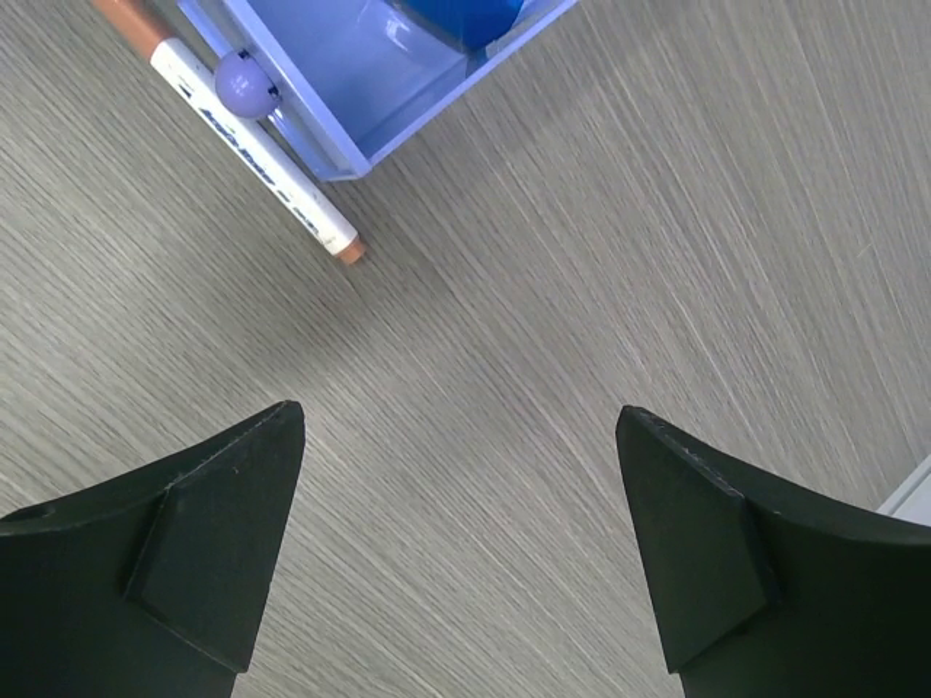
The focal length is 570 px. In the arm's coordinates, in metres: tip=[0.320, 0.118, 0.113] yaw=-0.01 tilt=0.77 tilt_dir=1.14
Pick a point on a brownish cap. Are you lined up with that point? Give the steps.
Brownish cap: at (128, 23)
Going straight down, the gripper lands at: (375, 350)
Offset right in the image ≈ -0.080 m
Offset up in the image ≈ 0.111 m
Image right, in the arm's axes = (cos(yaw), sin(yaw)) = (cos(-0.01), sin(-0.01)) = (1.000, -0.010)
Image up, in the arm's axes = (-sin(yaw), cos(yaw)) = (0.010, 1.000)
Move = offset right * image right + offset up * image up = -0.080 * (1.000, -0.010) + 0.111 * (0.010, 1.000) = (-0.079, 0.112) m
New position = tip + move = (0.320, 0.118) + (-0.079, 0.112) = (0.241, 0.230) m
Distance to move = sqrt((-0.079)^2 + 0.112^2) = 0.137 m
Lined up (within 0.02 m)? 0.137 >= 0.02, so no
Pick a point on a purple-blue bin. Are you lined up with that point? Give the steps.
Purple-blue bin: at (380, 87)
Going straight down, the gripper lands at: (375, 350)
Offset right in the image ≈ 0.002 m
Offset up in the image ≈ 0.102 m
Image right, in the arm's axes = (cos(yaw), sin(yaw)) = (cos(-0.01), sin(-0.01)) = (1.000, -0.010)
Image up, in the arm's axes = (-sin(yaw), cos(yaw)) = (0.010, 1.000)
Move = offset right * image right + offset up * image up = 0.002 * (1.000, -0.010) + 0.102 * (0.010, 1.000) = (0.003, 0.102) m
New position = tip + move = (0.320, 0.118) + (0.003, 0.102) = (0.323, 0.220) m
Distance to move = sqrt(0.003^2 + 0.102^2) = 0.102 m
Lined up (within 0.02 m)? 0.102 >= 0.02, so no
